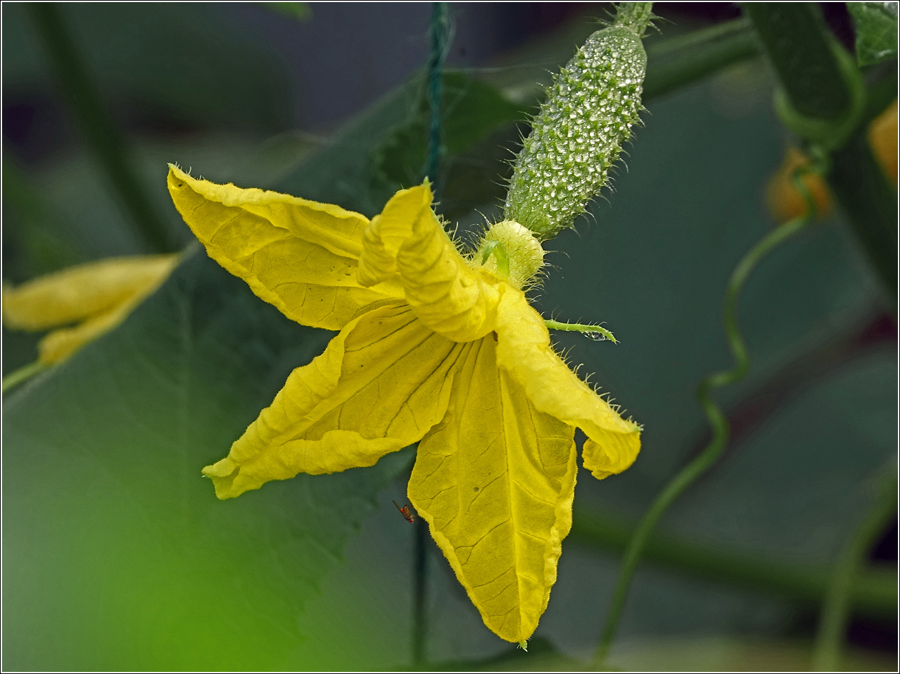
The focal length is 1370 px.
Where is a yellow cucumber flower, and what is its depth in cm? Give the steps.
Location: (417, 379)
Opposite edges: (172, 167), (561, 548)
Size in pixels = √((561 − 172)² + (548 − 167)²) = 545 px
Actual size ≈ 4.5 cm
Distance from the camera = focal length × actual size / size in pixels = 1370 × 4.5 / 545 = 11.3 cm
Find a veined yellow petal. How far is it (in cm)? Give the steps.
Location: (497, 493)
Opposite edges: (482, 339), (514, 639)
Size in pixels = √((514 − 482)² + (639 − 339)²) = 302 px
Actual size ≈ 2.5 cm
Distance from the camera = focal length × actual size / size in pixels = 1370 × 2.5 / 302 = 11.3 cm
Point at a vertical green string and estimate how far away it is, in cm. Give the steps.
Location: (430, 169)
Opposite edges: (417, 659), (439, 3)
Size in pixels = √((439 − 417)² + (659 − 3)²) = 656 px
Actual size ≈ 6.3 cm
Distance from the camera = focal length × actual size / size in pixels = 1370 × 6.3 / 656 = 13.2 cm
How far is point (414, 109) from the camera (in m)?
0.141
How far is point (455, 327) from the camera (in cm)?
10.9
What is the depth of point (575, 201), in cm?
11.7
